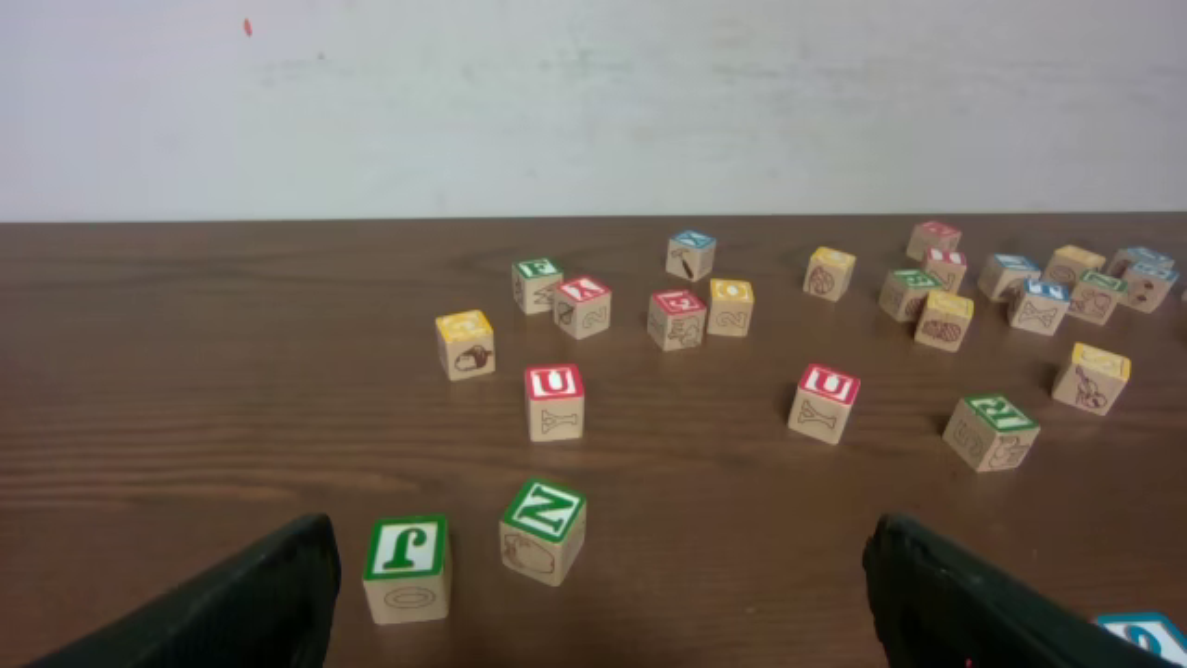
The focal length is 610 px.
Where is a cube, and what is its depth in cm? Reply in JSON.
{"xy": [991, 435], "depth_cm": 32.0}
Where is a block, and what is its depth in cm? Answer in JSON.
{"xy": [542, 527], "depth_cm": 25.3}
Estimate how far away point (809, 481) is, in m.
0.322
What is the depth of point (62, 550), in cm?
26.9
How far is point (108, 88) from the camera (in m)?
0.499
